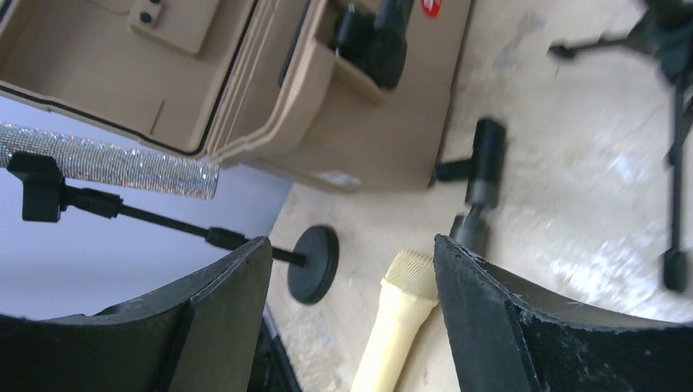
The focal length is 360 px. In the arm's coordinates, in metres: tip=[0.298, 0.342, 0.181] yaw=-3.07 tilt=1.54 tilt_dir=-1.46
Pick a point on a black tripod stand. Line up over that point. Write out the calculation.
Black tripod stand: at (660, 37)
Spot straight below the gripper: (545, 344)
Gap right in the image ≈ 0.134 m
Gap up in the image ≈ 0.089 m
Image right, in the arm's axes = (cos(yaw), sin(yaw)) = (cos(-3.07), sin(-3.07)) = (-0.997, -0.072)
Image up, in the arm's axes = (-sin(yaw), cos(yaw)) = (0.072, -0.997)
Move = gap right × image right + gap up × image up = 0.134 × (-0.997, -0.072) + 0.089 × (0.072, -0.997) = (-0.127, -0.098) m
New position = tip + move = (0.298, 0.342) + (-0.127, -0.098) = (0.171, 0.244) m
Distance to move = √((-0.127)² + (-0.098)²) = 0.160 m
Lined up already (within 0.02 m)? 0.160 ≥ 0.02, so no
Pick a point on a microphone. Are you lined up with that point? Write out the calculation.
Microphone: at (92, 161)
Spot straight below the gripper: (545, 344)
Gap right in the image ≈ -0.218 m
Gap up in the image ≈ 0.160 m
Image right, in the arm's axes = (cos(yaw), sin(yaw)) = (cos(-3.07), sin(-3.07)) = (-0.997, -0.072)
Image up, in the arm's axes = (-sin(yaw), cos(yaw)) = (0.072, -0.997)
Move = gap right × image right + gap up × image up = -0.218 × (-0.997, -0.072) + 0.160 × (0.072, -0.997) = (0.229, -0.144) m
New position = tip + move = (0.298, 0.342) + (0.229, -0.144) = (0.527, 0.198) m
Distance to move = √(0.229² + (-0.144)²) = 0.271 m
Lined up (within 0.02 m)? 0.271 ≥ 0.02, so no
